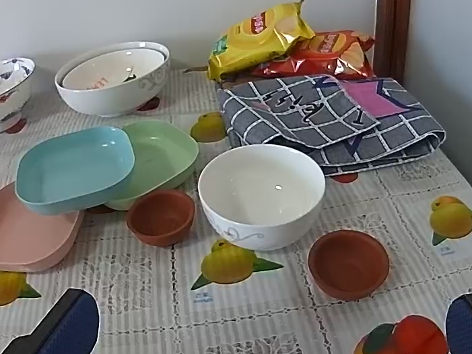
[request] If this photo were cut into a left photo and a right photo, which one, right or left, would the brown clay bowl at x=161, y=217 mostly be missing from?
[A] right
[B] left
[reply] A
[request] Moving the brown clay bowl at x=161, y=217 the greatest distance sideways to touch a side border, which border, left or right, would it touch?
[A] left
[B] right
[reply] B
